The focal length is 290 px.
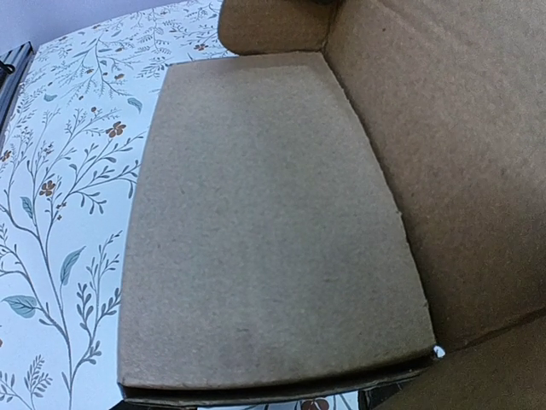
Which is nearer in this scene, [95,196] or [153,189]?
[153,189]

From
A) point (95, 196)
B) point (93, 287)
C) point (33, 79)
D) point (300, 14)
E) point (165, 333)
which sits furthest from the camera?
point (33, 79)

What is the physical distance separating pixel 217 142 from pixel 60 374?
0.515 ft

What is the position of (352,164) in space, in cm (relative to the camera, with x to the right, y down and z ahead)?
(1.9, -0.9, 6.8)

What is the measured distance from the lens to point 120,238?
0.16 metres

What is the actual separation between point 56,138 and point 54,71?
0.552 ft

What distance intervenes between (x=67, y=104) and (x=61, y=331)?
0.23 metres

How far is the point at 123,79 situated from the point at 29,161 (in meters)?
0.13

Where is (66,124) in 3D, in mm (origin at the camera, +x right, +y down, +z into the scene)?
(-200, -76, 223)

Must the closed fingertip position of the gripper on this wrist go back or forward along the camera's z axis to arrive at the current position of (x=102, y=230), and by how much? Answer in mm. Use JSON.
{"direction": "forward", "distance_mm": 73}

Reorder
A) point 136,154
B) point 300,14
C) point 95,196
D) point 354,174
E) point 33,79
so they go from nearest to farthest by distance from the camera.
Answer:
point 354,174, point 300,14, point 95,196, point 136,154, point 33,79

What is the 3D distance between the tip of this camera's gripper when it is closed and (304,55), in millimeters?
112

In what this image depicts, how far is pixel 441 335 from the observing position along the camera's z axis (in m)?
0.05

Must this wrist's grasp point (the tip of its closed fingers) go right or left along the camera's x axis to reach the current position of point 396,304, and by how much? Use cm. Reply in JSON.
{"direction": "right", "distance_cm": 2.1}

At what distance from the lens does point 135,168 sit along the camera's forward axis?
197mm

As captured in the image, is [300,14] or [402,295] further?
[300,14]

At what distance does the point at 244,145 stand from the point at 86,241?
0.15 metres

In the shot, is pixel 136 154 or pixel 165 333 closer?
pixel 165 333

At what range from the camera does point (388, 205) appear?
6.2 centimetres

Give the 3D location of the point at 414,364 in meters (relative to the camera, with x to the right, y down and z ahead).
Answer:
(0.027, 0.031, 0.045)

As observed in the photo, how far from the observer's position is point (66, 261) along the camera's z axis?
0.15 metres

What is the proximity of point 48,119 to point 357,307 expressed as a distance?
1.056 feet

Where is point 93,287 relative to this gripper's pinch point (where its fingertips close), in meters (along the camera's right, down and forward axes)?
(-0.108, -0.003, 0.051)

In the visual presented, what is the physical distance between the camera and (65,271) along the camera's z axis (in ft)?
0.48

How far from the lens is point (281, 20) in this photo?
0.291 feet

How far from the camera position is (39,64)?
0.30 metres

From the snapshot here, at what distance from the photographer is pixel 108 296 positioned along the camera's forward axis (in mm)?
142
